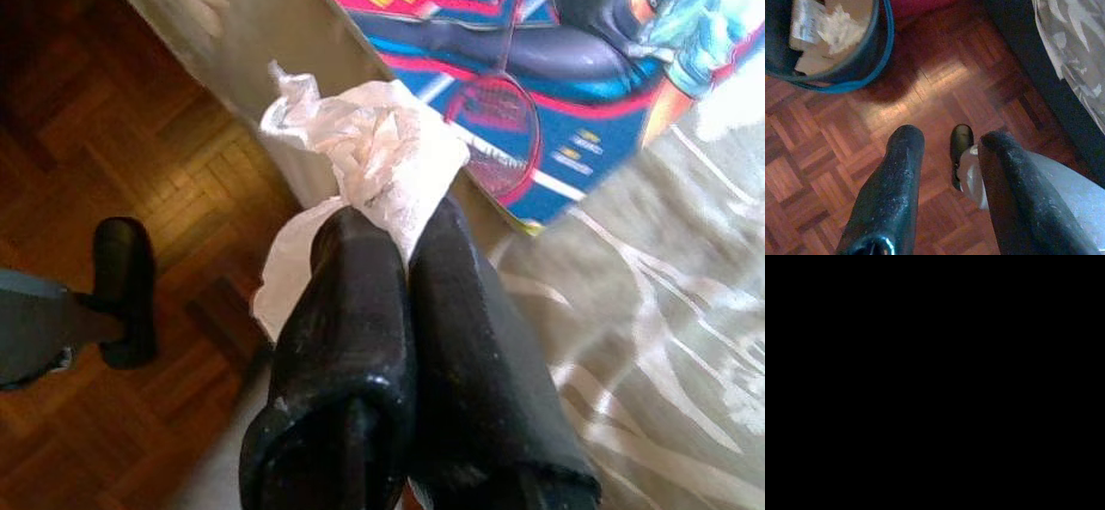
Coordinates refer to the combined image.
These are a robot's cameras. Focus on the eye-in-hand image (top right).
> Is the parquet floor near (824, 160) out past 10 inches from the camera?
yes
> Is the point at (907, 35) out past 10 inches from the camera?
yes
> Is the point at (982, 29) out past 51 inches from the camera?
no
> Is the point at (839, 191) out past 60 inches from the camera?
no
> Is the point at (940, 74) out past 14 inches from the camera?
yes
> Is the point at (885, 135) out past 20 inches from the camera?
yes
